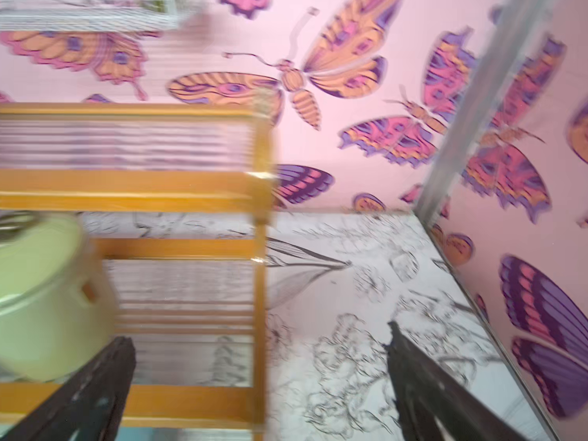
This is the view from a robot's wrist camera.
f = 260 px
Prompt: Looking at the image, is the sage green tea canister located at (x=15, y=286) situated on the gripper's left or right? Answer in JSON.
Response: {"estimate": "left"}

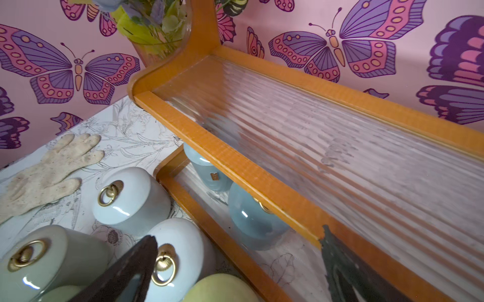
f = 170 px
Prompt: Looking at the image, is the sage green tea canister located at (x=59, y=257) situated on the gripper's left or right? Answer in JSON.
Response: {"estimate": "left"}

